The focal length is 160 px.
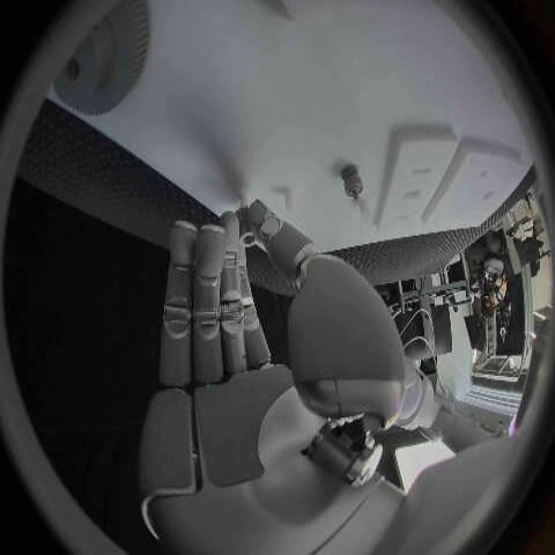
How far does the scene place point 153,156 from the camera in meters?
0.079

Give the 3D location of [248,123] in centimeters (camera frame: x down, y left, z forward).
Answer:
(-7.0, 1.4, 7.2)

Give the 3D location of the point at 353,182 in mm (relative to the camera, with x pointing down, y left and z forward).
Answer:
(-54, -57, 95)

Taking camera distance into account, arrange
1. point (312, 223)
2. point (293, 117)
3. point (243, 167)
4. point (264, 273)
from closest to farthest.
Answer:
point (293, 117) < point (243, 167) < point (312, 223) < point (264, 273)

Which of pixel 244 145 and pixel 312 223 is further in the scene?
pixel 312 223

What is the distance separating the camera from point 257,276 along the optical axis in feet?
1.284

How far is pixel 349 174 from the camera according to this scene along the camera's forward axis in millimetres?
98

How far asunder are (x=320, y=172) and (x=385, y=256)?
10.07 inches

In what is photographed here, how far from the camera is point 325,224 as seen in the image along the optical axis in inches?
6.83

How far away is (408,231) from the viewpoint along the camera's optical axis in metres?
0.172

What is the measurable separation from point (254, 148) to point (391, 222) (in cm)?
16.9

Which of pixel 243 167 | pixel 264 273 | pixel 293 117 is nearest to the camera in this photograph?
pixel 293 117

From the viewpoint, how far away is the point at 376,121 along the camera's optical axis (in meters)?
0.062

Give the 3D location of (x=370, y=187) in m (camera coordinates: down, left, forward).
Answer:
(-0.062, -0.085, 0.112)

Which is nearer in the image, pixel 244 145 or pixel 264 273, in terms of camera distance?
pixel 244 145

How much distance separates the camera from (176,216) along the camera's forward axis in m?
0.153

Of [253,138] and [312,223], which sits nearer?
[253,138]

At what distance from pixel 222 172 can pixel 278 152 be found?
0.044 meters

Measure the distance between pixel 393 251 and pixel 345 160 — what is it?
239 millimetres

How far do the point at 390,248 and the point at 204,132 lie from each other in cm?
29.8

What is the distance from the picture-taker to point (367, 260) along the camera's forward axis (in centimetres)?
29.3

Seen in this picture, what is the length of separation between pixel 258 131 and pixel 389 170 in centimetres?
9.8

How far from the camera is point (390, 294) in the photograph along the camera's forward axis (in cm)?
114.4
